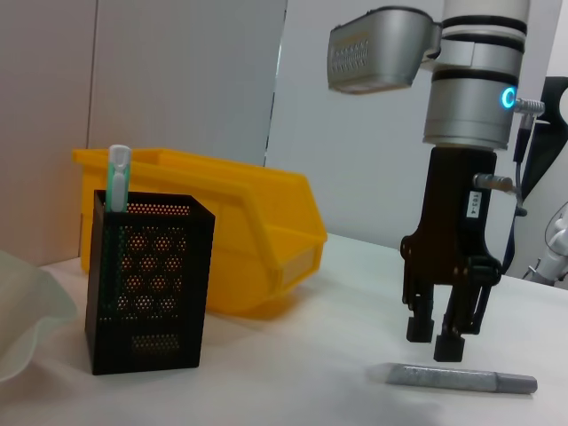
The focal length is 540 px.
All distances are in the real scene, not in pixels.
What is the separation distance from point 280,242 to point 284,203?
0.041 meters

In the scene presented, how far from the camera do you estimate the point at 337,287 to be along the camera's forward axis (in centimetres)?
59.9

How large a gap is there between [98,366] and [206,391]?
7.2 centimetres

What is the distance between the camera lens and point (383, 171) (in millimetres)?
851

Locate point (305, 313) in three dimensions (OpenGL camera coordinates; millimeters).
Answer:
(26, -93, -511)

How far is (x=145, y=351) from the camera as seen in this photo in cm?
36.3

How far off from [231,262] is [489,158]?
8.88 inches

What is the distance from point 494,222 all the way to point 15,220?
639 millimetres

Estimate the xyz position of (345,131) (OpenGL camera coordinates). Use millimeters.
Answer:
(108, 134, -864)

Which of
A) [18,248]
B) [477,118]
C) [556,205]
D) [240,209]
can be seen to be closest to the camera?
[477,118]

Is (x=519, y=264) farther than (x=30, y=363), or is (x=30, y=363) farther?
(x=519, y=264)

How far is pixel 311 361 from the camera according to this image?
416mm

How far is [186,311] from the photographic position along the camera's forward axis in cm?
36.8

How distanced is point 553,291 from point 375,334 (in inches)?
13.82

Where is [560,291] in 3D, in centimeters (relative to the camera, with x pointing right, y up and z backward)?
(37.1, -10.0, -71.7)

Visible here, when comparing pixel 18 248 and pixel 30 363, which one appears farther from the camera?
pixel 18 248

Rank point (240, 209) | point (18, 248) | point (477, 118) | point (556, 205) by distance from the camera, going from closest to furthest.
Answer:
point (477, 118), point (240, 209), point (18, 248), point (556, 205)

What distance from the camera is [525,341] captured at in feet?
1.708

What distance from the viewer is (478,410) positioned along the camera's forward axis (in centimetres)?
37.9

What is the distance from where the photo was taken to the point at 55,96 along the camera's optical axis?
512 millimetres

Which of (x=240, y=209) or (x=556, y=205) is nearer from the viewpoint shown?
(x=240, y=209)

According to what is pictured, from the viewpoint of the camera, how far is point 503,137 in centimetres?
33.0

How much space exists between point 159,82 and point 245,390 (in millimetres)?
407
